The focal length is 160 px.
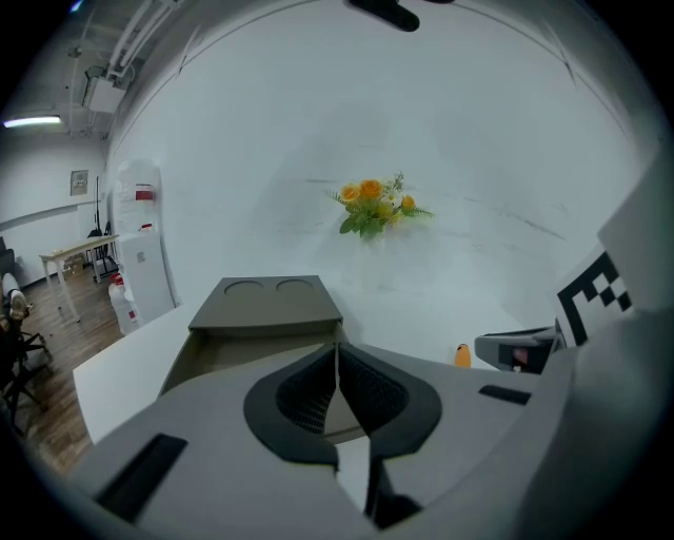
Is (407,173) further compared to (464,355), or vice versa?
(407,173)

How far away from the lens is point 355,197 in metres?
0.278

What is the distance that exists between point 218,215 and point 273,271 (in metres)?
0.351

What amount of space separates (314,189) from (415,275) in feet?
1.322

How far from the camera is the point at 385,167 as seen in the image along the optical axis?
38.8 centimetres

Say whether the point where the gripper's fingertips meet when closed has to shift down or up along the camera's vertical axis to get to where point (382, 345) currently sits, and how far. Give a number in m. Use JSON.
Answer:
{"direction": "down", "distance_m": 0.082}

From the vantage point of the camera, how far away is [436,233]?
40.3cm

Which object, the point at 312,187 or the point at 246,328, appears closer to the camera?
the point at 246,328

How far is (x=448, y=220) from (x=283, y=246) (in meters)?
0.518

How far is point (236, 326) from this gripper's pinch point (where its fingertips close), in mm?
172

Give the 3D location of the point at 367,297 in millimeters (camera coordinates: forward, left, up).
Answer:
(418, -85, -83)

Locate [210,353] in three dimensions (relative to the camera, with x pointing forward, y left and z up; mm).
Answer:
(180, 183, -127)

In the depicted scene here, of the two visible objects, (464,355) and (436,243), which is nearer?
(464,355)

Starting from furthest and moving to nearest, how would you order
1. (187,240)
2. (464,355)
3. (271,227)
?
(187,240), (271,227), (464,355)

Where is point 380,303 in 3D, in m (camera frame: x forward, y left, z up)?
(0.395, -0.116, -0.093)

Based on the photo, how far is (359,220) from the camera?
0.336 metres

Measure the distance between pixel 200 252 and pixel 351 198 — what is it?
31.43 inches

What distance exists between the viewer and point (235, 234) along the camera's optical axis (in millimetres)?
567

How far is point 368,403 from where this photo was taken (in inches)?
2.86

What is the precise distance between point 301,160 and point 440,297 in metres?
0.609

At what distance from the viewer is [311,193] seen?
1.499 feet

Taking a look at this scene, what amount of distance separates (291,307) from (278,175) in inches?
17.11

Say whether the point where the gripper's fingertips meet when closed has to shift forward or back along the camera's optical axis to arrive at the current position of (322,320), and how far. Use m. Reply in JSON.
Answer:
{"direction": "forward", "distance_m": 0.127}

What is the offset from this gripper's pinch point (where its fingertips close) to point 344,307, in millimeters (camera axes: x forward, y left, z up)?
(252, -14, -41)

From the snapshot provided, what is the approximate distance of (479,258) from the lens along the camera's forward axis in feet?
1.269

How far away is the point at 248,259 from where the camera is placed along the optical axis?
1.911 ft

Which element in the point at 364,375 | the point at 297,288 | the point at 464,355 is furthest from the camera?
the point at 297,288
